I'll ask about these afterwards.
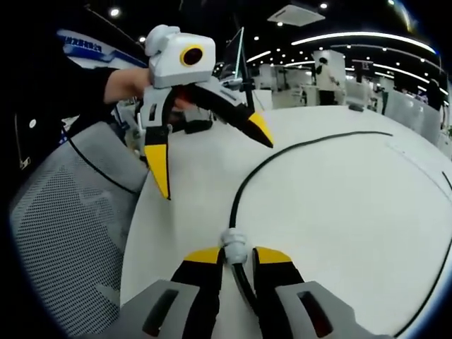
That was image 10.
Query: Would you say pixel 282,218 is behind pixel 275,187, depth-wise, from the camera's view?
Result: no
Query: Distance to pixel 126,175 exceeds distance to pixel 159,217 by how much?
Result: 65 millimeters
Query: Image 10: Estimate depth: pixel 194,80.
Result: 157 millimeters
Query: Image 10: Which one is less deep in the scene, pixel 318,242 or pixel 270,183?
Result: pixel 318,242
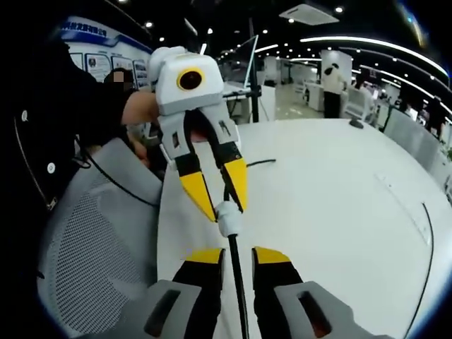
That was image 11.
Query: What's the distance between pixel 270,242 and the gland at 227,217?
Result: 122 millimeters
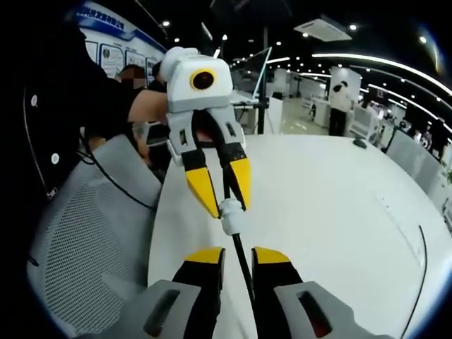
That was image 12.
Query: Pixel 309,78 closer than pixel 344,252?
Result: no
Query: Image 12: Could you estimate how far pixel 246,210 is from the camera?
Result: 284 millimeters
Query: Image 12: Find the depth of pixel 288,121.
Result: 3552 millimeters
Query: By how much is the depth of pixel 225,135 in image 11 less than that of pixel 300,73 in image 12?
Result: 4116 millimeters
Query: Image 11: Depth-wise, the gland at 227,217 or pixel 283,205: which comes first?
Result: the gland at 227,217
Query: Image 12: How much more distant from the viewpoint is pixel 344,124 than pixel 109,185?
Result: 2240 millimeters
